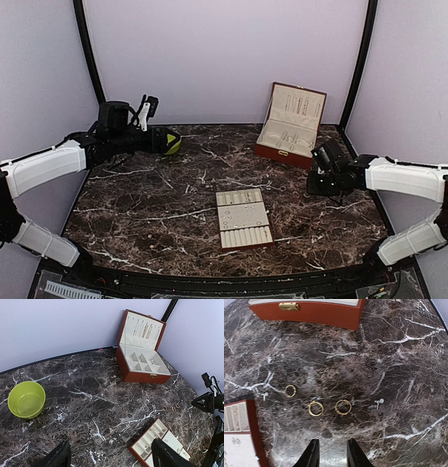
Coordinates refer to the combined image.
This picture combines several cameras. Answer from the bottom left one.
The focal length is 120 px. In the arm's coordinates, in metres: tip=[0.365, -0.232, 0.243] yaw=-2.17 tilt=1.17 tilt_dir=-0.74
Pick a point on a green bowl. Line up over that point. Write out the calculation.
Green bowl: pixel (26, 398)
Going straight down, the gripper lands at: (84, 462)
Gap right in the picture ~ -0.199 m
Gap up in the picture ~ 0.145 m
Picture right, in the arm's axes = (cos(yaw), sin(yaw)) = (cos(-2.17), sin(-2.17)) = (-0.564, -0.826)
Picture up, in the arm's axes = (-sin(yaw), cos(yaw)) = (0.826, -0.564)
Move = gap right * picture right + gap up * picture up = -0.199 * (-0.564, -0.826) + 0.145 * (0.826, -0.564) = (0.232, 0.083) m
Target = tip + move = (0.365, -0.232) + (0.232, 0.083) = (0.597, -0.149) m
Length of the move = sqrt(0.232**2 + 0.083**2) = 0.246 m
Lined up to begin with (within 0.02 m)? 0.246 >= 0.02, so no
